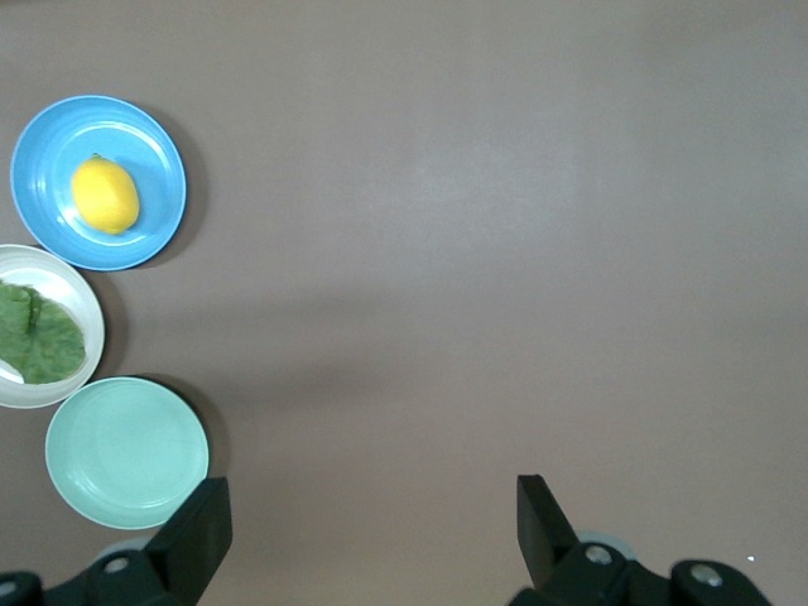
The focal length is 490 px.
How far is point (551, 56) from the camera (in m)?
0.58
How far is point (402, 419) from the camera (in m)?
0.63
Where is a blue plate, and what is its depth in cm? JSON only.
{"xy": [49, 149], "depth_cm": 56.3}
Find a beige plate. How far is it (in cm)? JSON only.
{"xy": [53, 277], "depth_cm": 58.4}
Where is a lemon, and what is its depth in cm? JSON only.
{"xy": [104, 195], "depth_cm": 52.6}
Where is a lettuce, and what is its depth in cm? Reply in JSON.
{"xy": [42, 337], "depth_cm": 59.2}
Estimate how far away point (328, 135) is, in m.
0.58
